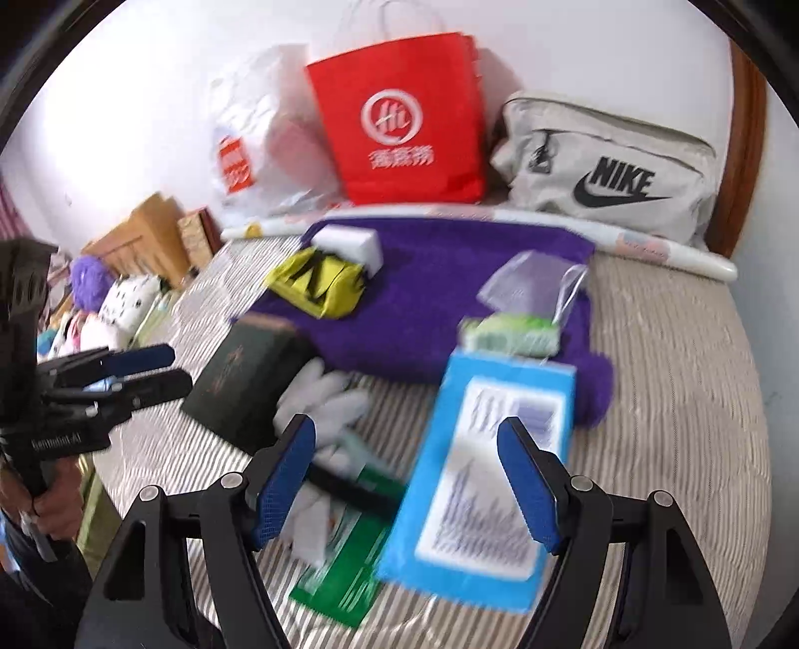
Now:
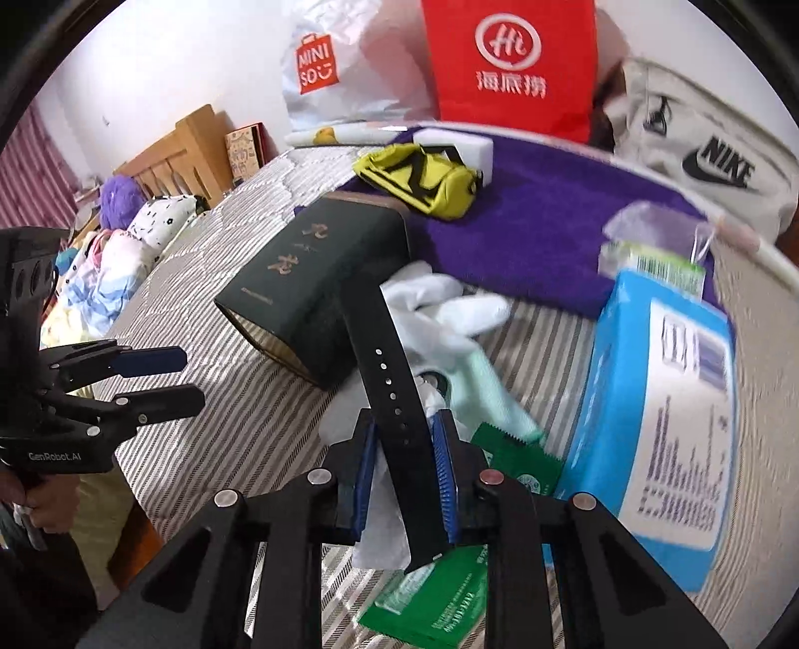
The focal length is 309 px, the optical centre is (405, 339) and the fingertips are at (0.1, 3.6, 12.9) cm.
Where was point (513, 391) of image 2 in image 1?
[383, 457]
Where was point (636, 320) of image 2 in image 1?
[452, 401]
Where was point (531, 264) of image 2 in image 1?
[404, 348]
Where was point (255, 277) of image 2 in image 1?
[201, 396]
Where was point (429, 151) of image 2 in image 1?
[325, 253]
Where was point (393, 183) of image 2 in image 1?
[295, 292]
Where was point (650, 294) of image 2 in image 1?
[473, 373]
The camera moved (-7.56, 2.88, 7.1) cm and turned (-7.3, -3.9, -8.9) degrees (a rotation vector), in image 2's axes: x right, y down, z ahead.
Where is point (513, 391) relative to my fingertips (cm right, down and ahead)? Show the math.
In image 1: (383, 457)
Lens distortion: small
Corrected for the turn = (383, 457) rotated by (7.3, 3.9, 8.9) degrees = (390, 411)
Shift in x = 390 − 513 = -123 px
Pixels from centre = 390 − 405 = -15 px
Depth = (focal length × move right − pixels from centre × move ahead) / shift = (309 × (-7.56) − (-15) × 7.1) / (-123) = (-2336.04 − (-106.5)) / (-123) = -2229.54 / (-123) = 18.1 cm
Right of the camera ≈ 6.7 cm
Down from the camera ≈ 3.2 cm
From the fingertips = (right, down, depth) − fingertips = (6.7, 3.2, 18.1) − (0.1, 3.6, 12.9) = (6.6, -0.4, 5.2) cm
Between the fingers? no
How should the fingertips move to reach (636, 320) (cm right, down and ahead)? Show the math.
In image 1: (452, 401)
Lens distortion: too large to triangulate
Depth by eye ≈ 11.9 cm
Right of the camera ≈ 11.3 cm
Down from the camera ≈ -0.9 cm
From the fingertips = (right, down, depth) − fingertips = (11.3, -0.9, 11.9) − (0.1, 3.6, 12.9) = (11.2, -4.5, -1.0) cm
Between the fingers? no
